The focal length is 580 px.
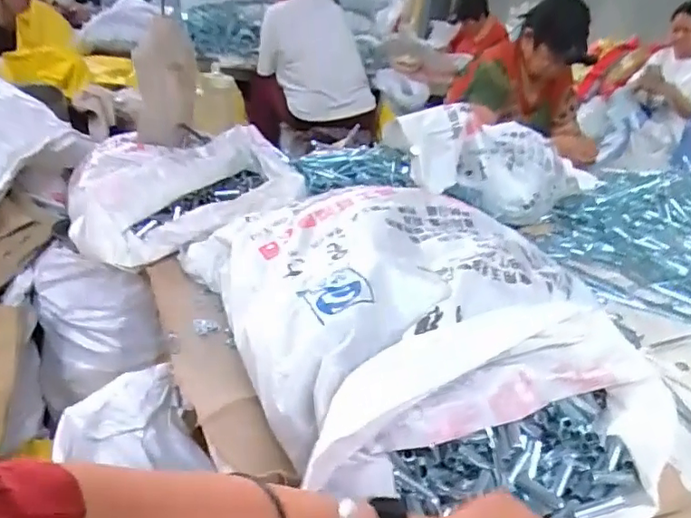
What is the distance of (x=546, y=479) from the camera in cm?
52.0

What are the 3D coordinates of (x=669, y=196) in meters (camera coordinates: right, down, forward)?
(0.807, -0.156, 1.461)

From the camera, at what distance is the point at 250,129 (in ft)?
3.312

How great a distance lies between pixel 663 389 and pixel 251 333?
412mm

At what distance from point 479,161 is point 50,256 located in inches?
30.99

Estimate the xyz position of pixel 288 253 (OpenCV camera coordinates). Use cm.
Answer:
(-6.7, -0.7, 67.5)

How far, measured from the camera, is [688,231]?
1.340 meters

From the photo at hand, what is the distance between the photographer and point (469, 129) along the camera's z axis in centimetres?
112.7

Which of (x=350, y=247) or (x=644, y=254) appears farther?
(x=644, y=254)

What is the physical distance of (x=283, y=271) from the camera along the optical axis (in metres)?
0.653

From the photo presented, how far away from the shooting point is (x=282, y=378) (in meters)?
0.528

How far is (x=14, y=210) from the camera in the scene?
1000 millimetres

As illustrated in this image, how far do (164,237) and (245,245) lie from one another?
191 millimetres

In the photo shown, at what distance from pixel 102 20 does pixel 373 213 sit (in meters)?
1.965

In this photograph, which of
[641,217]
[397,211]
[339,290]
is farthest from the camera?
[641,217]

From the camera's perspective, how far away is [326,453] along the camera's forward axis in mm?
422

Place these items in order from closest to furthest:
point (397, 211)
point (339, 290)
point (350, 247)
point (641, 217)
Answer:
point (339, 290) → point (350, 247) → point (397, 211) → point (641, 217)

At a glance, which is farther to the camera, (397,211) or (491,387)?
(397,211)

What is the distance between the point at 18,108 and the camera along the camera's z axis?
100.5 cm

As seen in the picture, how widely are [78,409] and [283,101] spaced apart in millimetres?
1965

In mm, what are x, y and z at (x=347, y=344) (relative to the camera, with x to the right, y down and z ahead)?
(1, 74, 502)

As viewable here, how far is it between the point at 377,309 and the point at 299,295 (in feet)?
0.338

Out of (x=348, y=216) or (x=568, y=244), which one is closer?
(x=348, y=216)
